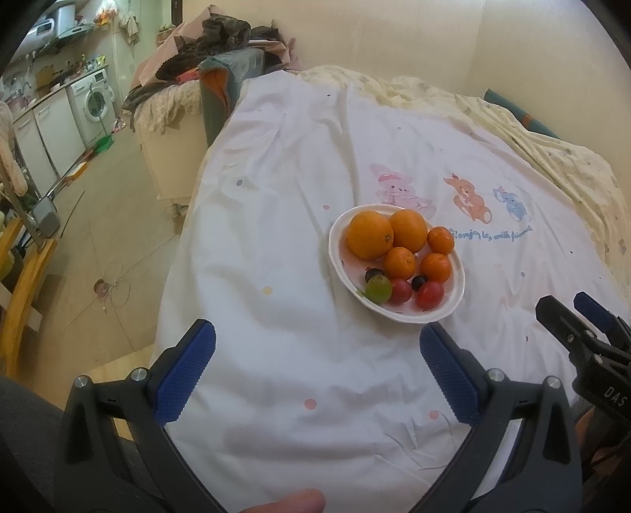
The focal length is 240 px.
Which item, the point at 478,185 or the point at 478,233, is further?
the point at 478,185

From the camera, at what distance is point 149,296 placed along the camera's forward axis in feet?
2.402

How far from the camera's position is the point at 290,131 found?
500mm

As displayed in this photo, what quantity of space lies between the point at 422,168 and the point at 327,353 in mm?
441

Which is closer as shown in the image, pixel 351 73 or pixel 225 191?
pixel 225 191

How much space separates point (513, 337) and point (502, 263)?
0.141 metres

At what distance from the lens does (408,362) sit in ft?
0.758

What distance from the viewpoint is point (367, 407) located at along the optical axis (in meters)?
0.192

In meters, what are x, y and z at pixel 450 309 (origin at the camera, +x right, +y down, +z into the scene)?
(0.161, 0.068, 0.256)

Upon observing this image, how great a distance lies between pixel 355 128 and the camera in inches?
21.20

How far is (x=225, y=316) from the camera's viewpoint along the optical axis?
0.732 feet

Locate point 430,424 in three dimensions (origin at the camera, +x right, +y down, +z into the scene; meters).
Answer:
(0.111, 0.167, 0.175)

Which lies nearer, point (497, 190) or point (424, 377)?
point (424, 377)

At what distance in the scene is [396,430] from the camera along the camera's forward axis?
0.574ft

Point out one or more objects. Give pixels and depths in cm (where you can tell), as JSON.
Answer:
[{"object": "white sheet", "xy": [300, 245], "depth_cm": 30.0}, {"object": "white plate", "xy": [409, 313], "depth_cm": 26.4}, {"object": "floor", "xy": [99, 237]}, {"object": "green grape", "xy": [378, 289], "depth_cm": 25.5}]

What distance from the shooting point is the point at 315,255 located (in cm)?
29.6

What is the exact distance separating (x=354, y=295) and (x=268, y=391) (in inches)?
5.13

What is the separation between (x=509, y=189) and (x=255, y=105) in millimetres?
678
